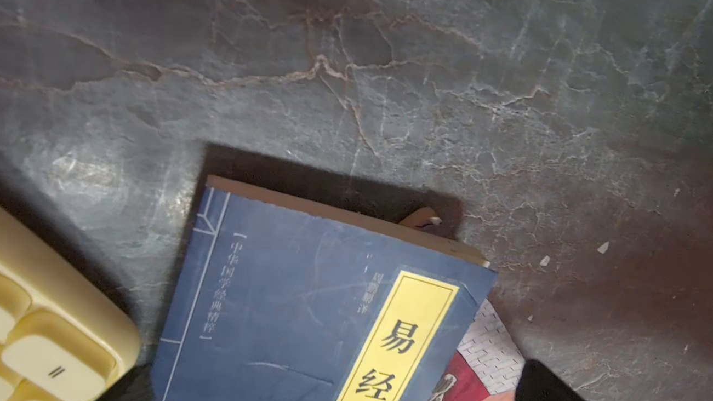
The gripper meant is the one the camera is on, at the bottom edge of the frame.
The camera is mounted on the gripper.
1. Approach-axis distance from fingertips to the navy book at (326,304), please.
Approx. 57 millimetres.
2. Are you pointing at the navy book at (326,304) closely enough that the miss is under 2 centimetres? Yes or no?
no
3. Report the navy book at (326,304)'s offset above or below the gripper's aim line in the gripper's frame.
Down 30 millimetres.
